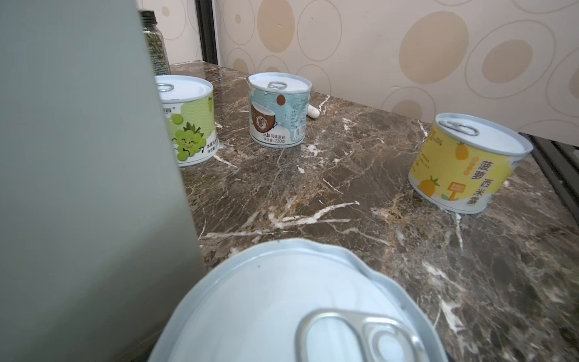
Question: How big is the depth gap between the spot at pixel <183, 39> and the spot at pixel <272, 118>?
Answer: 32 cm.

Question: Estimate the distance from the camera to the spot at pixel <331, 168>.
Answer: 24 cm.

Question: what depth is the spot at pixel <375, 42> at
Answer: 42 cm.

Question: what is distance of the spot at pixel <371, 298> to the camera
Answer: 7 cm.

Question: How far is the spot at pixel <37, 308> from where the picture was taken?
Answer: 7 cm.

